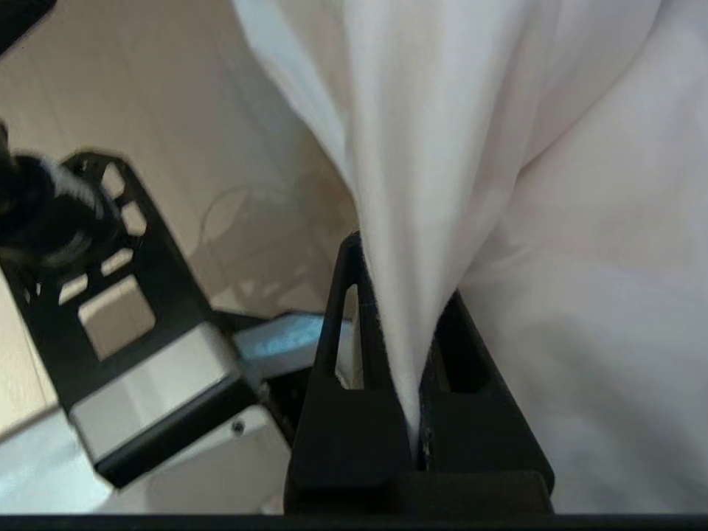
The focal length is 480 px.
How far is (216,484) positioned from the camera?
0.41m

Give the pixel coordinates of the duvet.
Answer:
[441,148]

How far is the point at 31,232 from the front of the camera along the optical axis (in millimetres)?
401

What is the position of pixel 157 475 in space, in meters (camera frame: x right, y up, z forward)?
(-0.177, -0.189, 0.424)

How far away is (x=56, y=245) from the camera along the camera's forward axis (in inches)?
17.19

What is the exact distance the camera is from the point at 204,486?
411mm

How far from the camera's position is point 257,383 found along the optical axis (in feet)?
1.54

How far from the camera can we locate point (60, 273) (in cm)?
48.0

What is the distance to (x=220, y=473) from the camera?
41.6 centimetres

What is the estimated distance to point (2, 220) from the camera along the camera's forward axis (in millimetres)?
377
